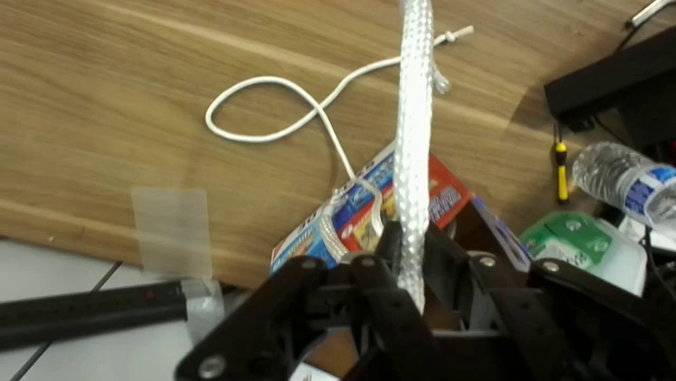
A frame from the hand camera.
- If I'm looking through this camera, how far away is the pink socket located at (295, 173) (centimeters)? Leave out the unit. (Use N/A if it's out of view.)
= N/A
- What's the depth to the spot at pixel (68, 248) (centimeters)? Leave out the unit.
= 52.3
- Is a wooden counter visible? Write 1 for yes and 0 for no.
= 1
